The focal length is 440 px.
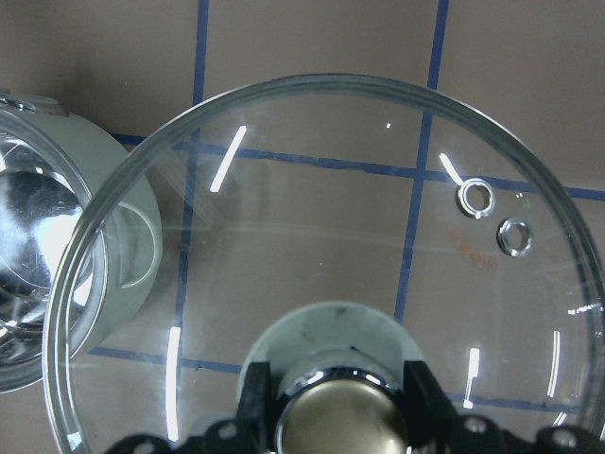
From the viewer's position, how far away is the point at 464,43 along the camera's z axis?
0.42 m

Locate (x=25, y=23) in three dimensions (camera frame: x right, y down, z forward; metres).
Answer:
(-0.283, -0.207, 0.443)

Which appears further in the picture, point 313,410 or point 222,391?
point 222,391

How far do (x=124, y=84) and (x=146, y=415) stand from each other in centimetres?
35.5

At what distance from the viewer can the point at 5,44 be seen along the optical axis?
17.58 inches

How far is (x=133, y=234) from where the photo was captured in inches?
14.85

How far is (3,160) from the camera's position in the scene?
16.19 inches

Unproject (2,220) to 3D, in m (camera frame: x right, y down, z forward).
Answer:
(-0.292, -0.006, 0.423)

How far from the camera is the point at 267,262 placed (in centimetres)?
45.9

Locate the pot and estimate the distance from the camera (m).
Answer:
(39,284), 0.432 m

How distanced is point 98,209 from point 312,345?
4.51 inches

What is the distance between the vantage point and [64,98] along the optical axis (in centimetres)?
45.1

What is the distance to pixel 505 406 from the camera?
455mm

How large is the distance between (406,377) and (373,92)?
125mm

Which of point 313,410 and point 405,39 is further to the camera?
point 405,39

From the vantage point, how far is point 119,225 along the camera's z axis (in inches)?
14.33

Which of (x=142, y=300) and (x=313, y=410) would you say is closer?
(x=313, y=410)

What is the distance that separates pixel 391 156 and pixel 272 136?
0.12 metres
